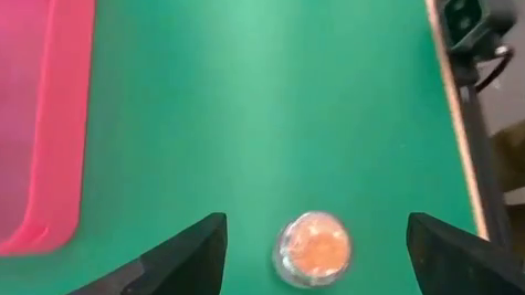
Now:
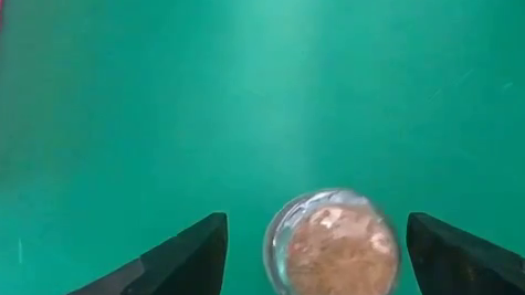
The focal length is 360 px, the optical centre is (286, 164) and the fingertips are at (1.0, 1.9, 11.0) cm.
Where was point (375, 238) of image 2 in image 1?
[336, 233]
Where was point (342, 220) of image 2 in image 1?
[317, 226]
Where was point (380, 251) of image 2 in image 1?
[340, 239]
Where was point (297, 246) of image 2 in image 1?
[294, 242]
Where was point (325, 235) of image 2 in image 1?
[309, 235]
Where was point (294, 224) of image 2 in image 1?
[291, 233]
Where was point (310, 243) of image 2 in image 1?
[301, 241]
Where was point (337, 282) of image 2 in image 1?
[317, 258]
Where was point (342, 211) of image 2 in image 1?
[317, 221]
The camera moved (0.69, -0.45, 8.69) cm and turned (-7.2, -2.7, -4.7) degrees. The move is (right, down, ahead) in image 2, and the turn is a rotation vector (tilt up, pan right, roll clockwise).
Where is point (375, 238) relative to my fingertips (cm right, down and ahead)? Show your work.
Same point in image 1: (336, 233)
Lens distortion: small
With the camera's turn undone = (336, 233) rotated by (7.2, 2.7, 4.7) degrees = (348, 192)
Parallax in y = 192 − 238 = -46 px
Pixels from centre = 192 − 164 = 28 px
Depth = (focal length × move down − pixels from centre × move ahead) / parallax = (360 × (-0.45) − 28 × 8.69) / (-46) = (-162 − 243.32) / (-46) = -405.32 / (-46) = 8.8 cm
Right of the camera = (x − centre x) × depth / focal length = (375 − 286) × 8.8 / 360 = 2.2 cm
Down from the camera = (y − centre y) × depth / focal length = (238 − 164) × 8.8 / 360 = 1.8 cm
Offset = (right, down, depth) − fingertips = (2.2, 1.8, 8.8) − (1.0, 1.9, 11.0) = (1.2, -0.1, -2.2) cm
Between the fingers? yes
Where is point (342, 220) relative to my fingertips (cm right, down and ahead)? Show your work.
Same point in image 1: (317, 226)
Lens distortion: small
With the camera's turn undone = (317, 226) rotated by (7.2, 2.7, 4.7) degrees = (330, 183)
Parallax in y = 183 − 220 = -37 px
Pixels from centre = 183 − 164 = 19 px
Depth = (focal length × move down − pixels from centre × move ahead) / parallax = (360 × (-0.45) − 19 × 8.69) / (-37) = (-162 − 165.11) / (-37) = -327.11 / (-37) = 8.8 cm
Right of the camera = (x − centre x) × depth / focal length = (342 − 286) × 8.8 / 360 = 1.4 cm
Down from the camera = (y − centre y) × depth / focal length = (220 − 164) × 8.8 / 360 = 1.4 cm
Offset = (right, down, depth) − fingertips = (1.4, 1.4, 8.8) − (1.0, 1.9, 11.0) = (0.4, -0.5, -2.2) cm
Between the fingers? maybe
